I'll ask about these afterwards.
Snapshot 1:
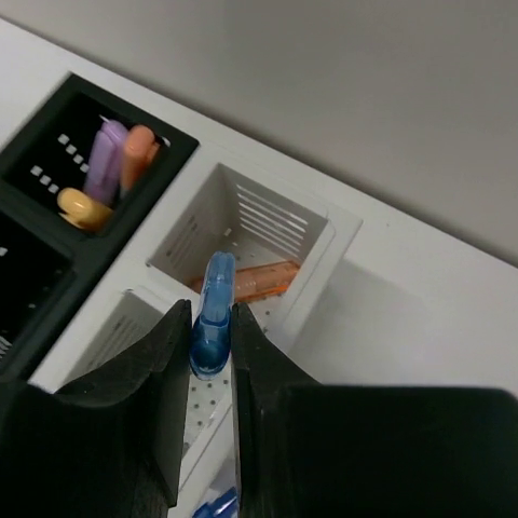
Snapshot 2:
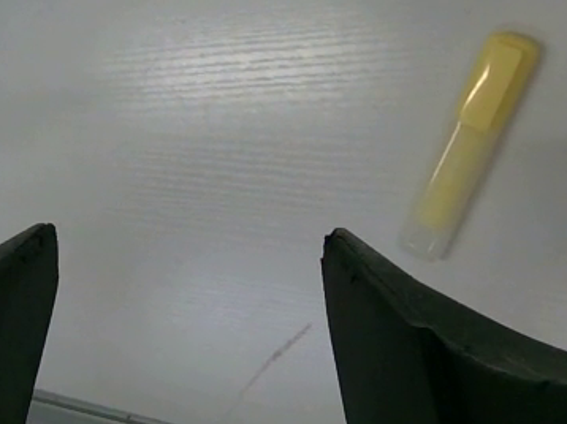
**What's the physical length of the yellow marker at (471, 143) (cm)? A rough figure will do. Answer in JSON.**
{"result_cm": 12}

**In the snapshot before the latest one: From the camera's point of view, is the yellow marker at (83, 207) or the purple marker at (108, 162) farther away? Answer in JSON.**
{"result": "purple marker"}

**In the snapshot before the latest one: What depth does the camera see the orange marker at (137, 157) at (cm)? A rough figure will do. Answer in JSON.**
{"result_cm": 25}

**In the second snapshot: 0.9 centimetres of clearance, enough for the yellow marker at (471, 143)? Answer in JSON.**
{"result": false}

